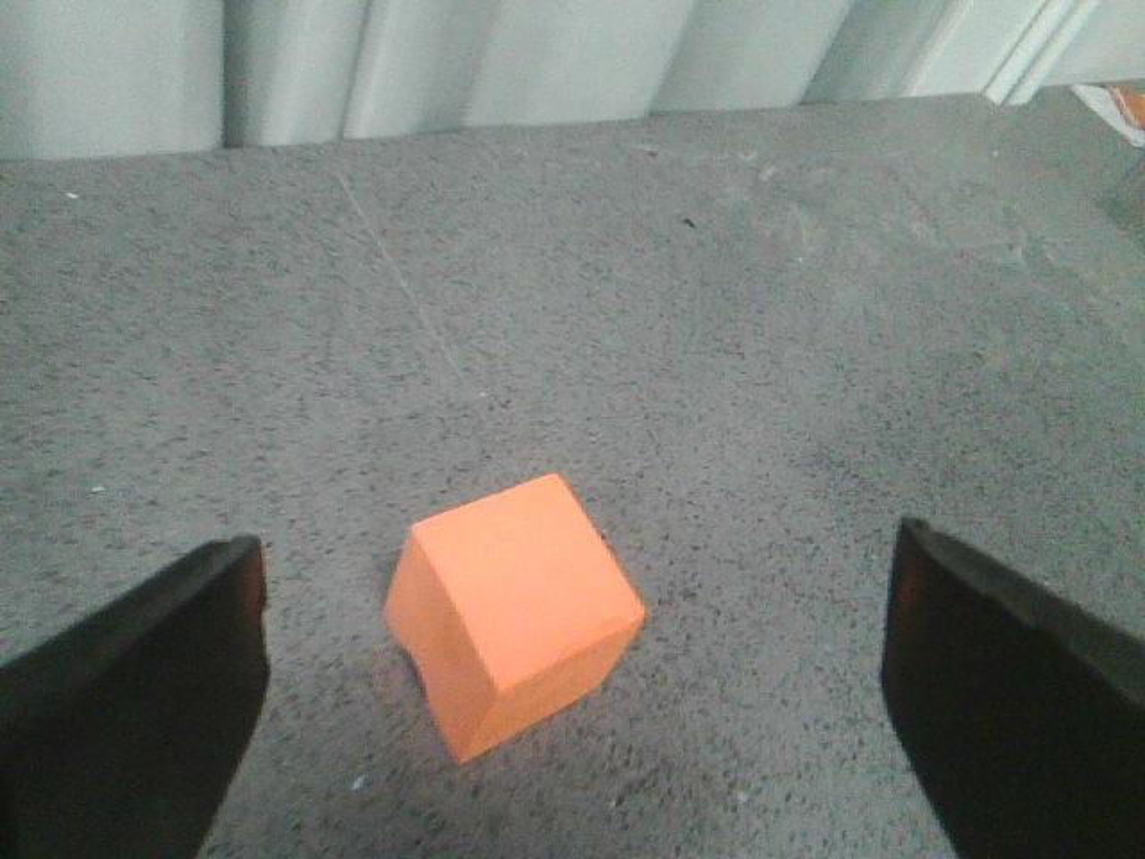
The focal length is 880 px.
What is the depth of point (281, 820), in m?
0.27
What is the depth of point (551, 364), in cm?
43.7
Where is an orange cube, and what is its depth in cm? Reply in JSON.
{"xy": [514, 609], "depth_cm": 27.1}
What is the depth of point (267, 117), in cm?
47.7
